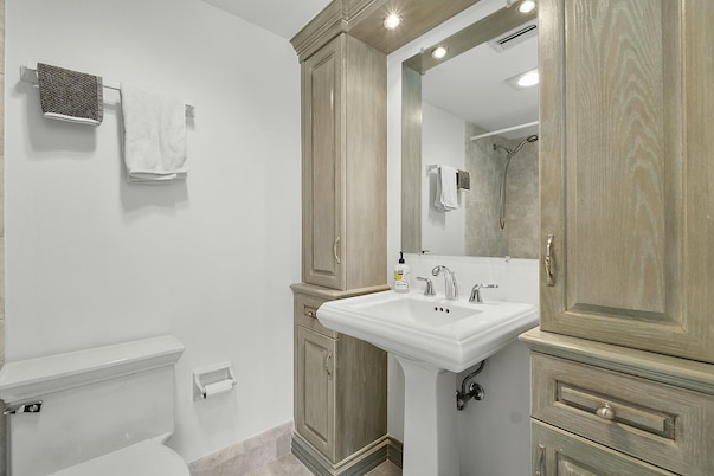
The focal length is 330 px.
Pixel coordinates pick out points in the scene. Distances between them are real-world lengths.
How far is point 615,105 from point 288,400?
2046 millimetres

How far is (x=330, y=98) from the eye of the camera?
180cm

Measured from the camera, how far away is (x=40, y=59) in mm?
1303

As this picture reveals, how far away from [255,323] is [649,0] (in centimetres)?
195

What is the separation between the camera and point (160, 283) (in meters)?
1.56

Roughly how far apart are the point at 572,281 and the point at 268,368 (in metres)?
1.63

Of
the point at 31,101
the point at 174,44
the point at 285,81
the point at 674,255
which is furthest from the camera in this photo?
the point at 285,81

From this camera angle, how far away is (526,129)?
4.69 ft

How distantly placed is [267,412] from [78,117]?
1696 millimetres

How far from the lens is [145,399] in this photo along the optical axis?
4.34 ft

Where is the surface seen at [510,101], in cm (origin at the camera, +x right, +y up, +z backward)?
(69, 61, -148)

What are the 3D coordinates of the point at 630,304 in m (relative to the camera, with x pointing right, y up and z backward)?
(0.66, -0.16, -0.79)

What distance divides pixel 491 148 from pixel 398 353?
1.03m

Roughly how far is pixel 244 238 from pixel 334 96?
3.00 feet

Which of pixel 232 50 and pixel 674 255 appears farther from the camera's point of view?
pixel 232 50

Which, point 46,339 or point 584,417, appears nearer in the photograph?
point 584,417

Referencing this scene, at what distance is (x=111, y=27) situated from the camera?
1448 millimetres

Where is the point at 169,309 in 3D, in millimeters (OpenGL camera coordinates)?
(-906, -347, -1583)

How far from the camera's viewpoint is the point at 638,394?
73cm

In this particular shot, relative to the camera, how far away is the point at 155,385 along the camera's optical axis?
4.43 ft

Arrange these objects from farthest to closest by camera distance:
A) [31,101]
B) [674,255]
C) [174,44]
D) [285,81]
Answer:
[285,81], [174,44], [31,101], [674,255]

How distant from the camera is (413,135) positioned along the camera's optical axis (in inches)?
73.0

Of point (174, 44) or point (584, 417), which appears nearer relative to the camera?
point (584, 417)
